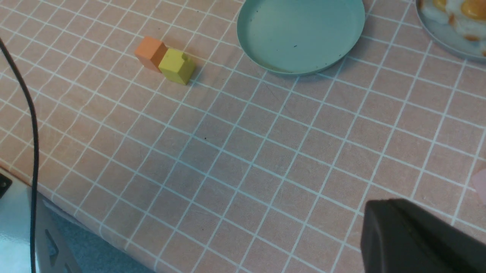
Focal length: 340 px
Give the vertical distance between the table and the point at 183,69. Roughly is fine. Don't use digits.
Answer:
three centimetres
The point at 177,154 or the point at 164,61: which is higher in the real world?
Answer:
the point at 164,61
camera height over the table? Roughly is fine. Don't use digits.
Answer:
forty-two centimetres
